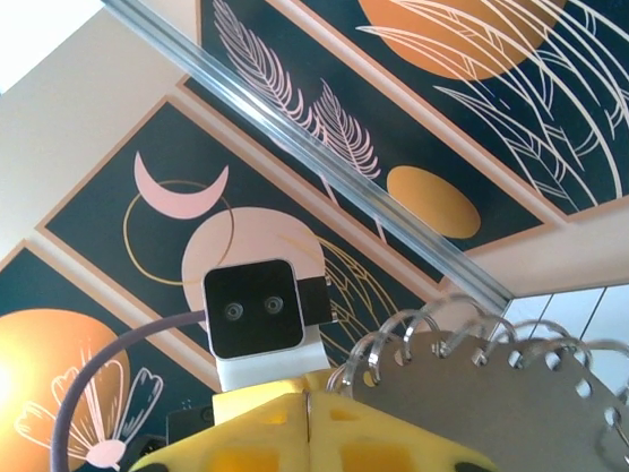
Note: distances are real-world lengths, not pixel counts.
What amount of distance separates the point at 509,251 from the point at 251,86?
1.747ft

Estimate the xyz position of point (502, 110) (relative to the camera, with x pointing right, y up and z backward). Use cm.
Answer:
(21.6, 14.4, -52.3)

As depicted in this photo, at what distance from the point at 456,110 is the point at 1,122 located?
727mm

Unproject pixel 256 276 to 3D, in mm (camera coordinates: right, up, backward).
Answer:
(-26, -18, -201)

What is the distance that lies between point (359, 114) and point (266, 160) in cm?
21.4

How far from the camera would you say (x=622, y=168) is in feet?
1.59

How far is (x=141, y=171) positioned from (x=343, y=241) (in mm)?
381

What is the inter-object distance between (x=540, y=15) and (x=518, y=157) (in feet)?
0.62

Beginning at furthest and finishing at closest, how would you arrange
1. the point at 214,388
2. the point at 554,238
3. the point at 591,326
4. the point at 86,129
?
1. the point at 86,129
2. the point at 214,388
3. the point at 554,238
4. the point at 591,326

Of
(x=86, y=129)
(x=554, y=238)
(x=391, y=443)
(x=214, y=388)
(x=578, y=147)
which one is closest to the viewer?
(x=391, y=443)

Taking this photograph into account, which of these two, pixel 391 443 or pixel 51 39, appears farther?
pixel 51 39

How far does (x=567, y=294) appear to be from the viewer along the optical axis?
67.9cm

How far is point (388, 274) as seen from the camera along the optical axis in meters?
0.84

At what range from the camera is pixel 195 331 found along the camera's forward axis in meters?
0.74

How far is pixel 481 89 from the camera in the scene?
0.52 m

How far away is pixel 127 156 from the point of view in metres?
0.78

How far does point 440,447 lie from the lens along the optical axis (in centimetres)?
6.7

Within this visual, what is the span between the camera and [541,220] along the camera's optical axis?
63.1 cm

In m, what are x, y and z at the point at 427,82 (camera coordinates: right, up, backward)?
(0.138, 0.188, -0.557)

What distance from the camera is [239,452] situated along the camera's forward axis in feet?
0.23

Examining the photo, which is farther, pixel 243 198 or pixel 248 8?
pixel 243 198

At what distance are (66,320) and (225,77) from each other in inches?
19.83

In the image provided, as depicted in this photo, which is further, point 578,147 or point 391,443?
point 578,147
